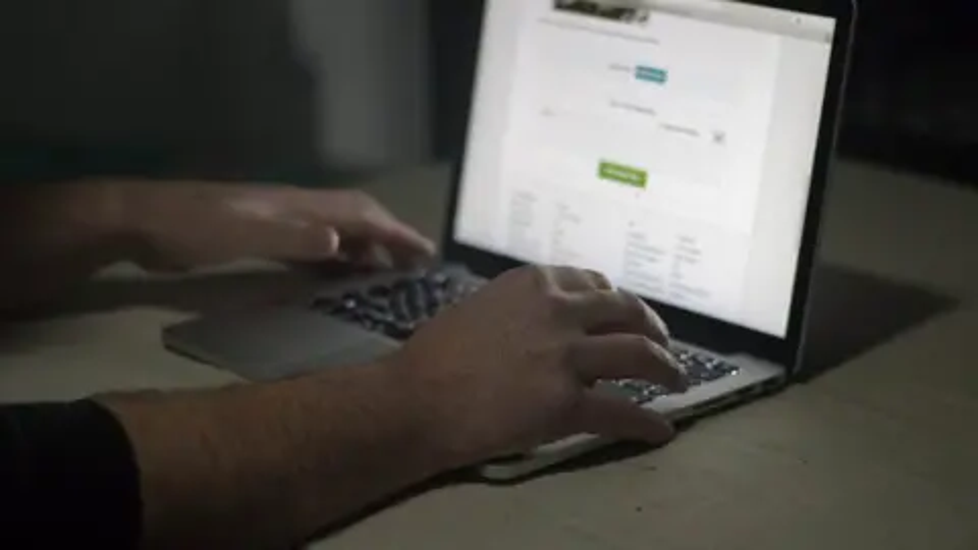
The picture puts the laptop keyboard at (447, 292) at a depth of 1.39 meters.
